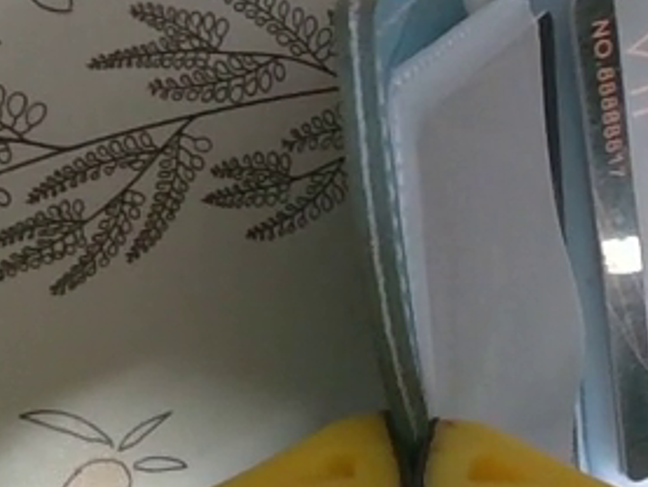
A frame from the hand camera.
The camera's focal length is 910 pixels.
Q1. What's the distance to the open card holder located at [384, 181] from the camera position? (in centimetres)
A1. 8.6

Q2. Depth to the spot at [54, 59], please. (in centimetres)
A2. 10.3

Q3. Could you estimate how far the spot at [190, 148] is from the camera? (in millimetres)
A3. 114

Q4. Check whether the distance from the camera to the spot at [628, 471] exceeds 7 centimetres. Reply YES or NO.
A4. YES

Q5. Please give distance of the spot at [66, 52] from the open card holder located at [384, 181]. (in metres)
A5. 0.042

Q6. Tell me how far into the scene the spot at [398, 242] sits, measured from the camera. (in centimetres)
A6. 8.8

